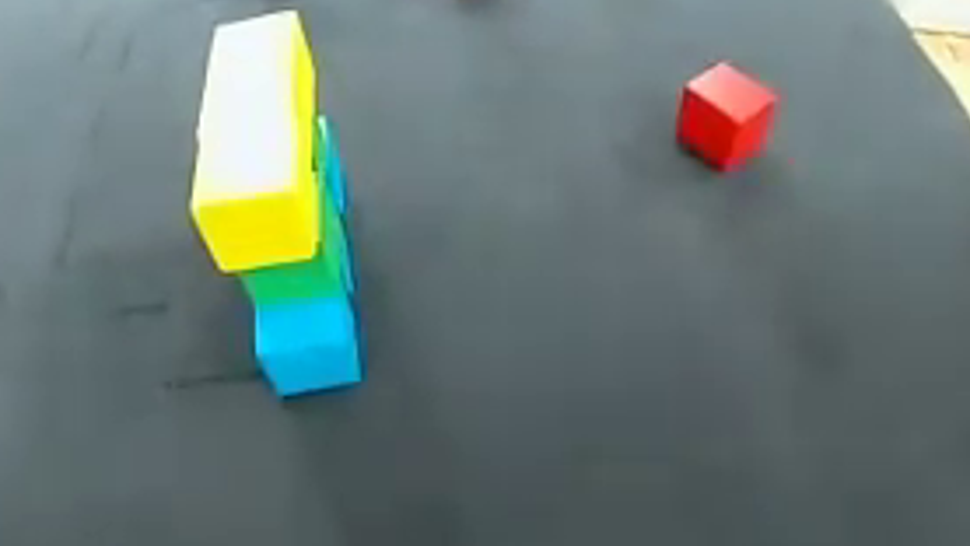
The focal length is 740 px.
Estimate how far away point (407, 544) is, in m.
0.230
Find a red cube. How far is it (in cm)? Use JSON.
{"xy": [726, 113], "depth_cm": 27.4}
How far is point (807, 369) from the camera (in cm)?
24.5
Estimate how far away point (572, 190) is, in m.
0.299
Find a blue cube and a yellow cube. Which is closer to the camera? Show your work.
Blue cube: at (306, 341), depth: about 24.0 cm
Yellow cube: at (250, 134), depth: about 20.7 cm
Comparison: 20.7 < 24.0
Closer to the camera: yellow cube
